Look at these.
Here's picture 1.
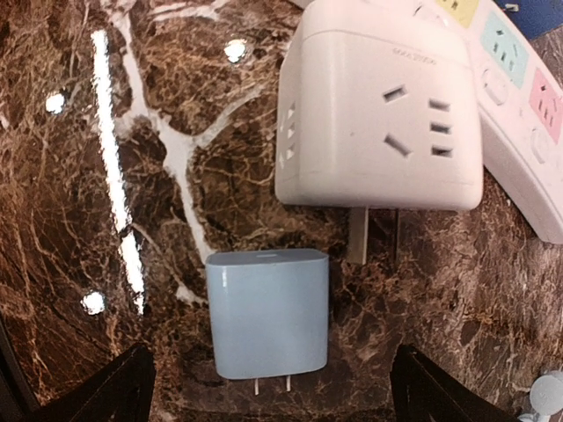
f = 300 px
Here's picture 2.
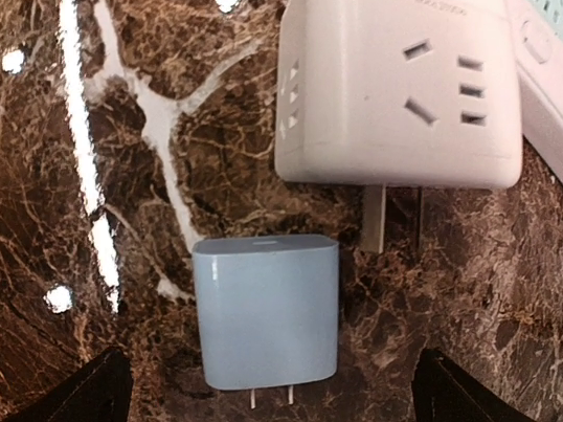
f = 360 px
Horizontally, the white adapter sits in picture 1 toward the right.
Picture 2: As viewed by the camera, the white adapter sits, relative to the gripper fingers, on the right.
